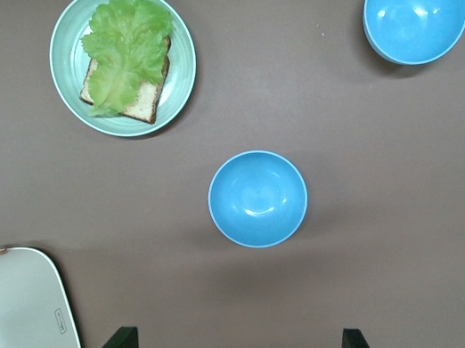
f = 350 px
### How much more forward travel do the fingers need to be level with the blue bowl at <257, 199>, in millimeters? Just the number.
346

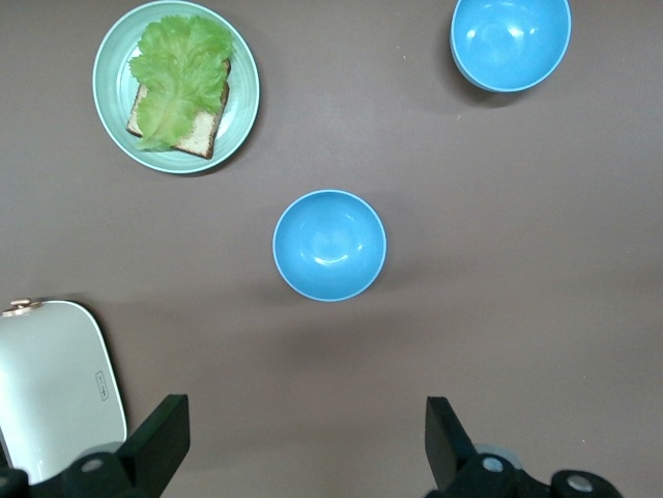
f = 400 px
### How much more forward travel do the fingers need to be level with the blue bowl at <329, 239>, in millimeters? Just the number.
352

